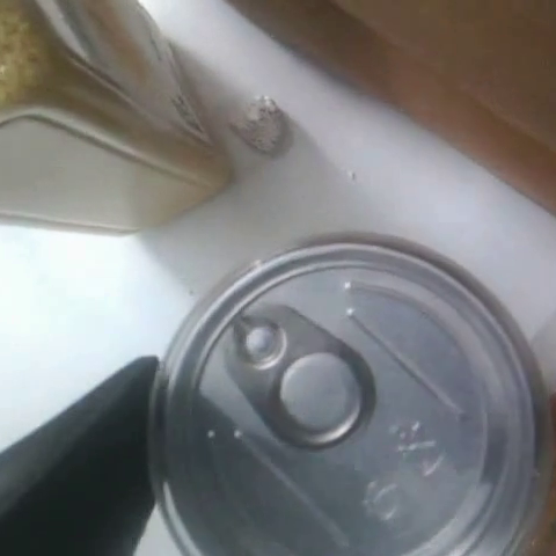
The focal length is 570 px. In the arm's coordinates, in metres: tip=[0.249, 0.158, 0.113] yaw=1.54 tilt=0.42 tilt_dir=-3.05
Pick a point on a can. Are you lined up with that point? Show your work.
Can: at (342, 394)
Spot straight below the gripper: (359, 403)
Gap right in the picture: about -0.002 m
Gap up in the picture: about 0.005 m
Picture right, in the arm's axes = (cos(yaw), sin(yaw)) = (cos(1.54), sin(1.54)) = (0.031, 1.000)
Picture up, in the arm's axes = (-sin(yaw), cos(yaw)) = (-1.000, 0.031)
Move = gap right * picture right + gap up * picture up = -0.002 * (0.031, 1.000) + 0.005 * (-1.000, 0.031) = (-0.005, -0.002) m
New position = tip + move = (0.249, 0.158) + (-0.005, -0.002) = (0.244, 0.156) m
Distance to move = sqrt((-0.005)^2 + (-0.002)^2) = 0.005 m
Lined up (within 0.02 m)? 0.005 < 0.02, so yes
